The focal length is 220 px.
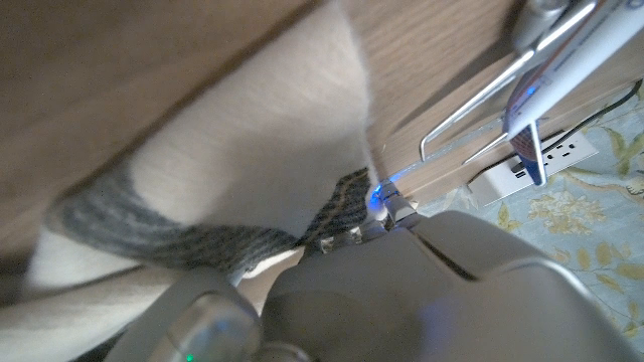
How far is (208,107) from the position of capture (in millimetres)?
51

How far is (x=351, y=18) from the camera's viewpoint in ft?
0.156
